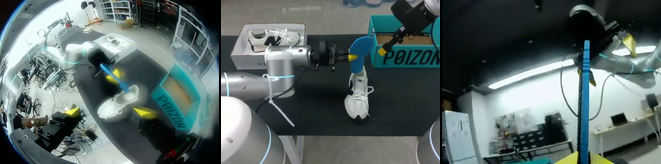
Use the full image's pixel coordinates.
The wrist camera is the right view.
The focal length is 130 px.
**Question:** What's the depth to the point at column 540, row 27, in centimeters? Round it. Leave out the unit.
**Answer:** 284

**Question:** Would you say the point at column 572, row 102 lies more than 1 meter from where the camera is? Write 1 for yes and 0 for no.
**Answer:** 1

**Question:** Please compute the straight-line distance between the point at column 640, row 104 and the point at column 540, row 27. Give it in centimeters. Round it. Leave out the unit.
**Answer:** 312

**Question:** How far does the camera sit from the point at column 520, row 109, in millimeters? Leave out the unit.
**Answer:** 3274

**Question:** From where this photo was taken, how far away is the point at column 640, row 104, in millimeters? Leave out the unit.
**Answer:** 2677

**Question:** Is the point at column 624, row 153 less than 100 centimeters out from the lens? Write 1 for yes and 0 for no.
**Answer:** 0

